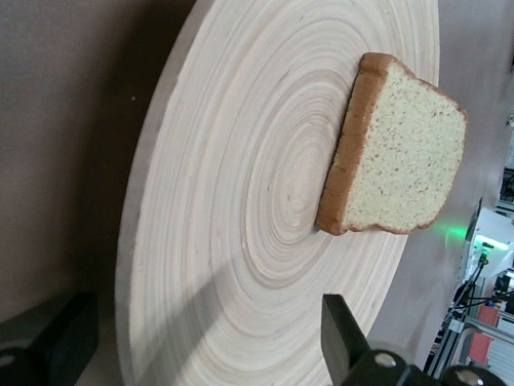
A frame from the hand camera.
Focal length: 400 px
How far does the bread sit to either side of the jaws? 117mm to the right, approximately.
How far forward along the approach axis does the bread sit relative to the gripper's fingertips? 109mm forward.
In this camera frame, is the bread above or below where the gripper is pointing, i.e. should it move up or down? Shift up.
